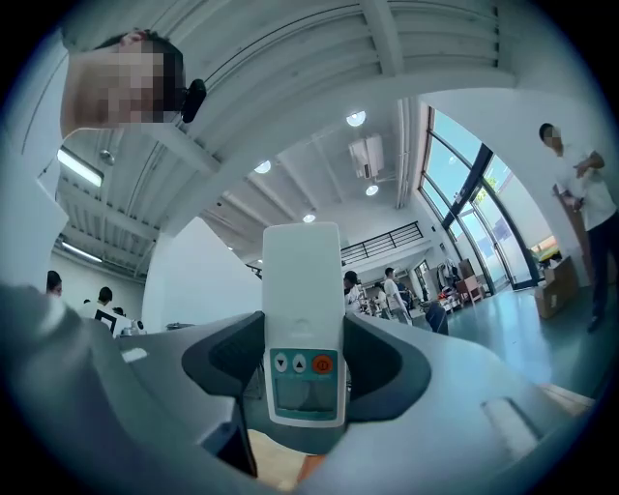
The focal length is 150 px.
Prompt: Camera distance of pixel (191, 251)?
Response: 2.58 m

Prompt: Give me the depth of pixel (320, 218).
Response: 7.55 m

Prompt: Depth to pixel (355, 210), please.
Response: 6.81 m

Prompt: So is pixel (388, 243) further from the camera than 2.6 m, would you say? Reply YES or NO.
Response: YES

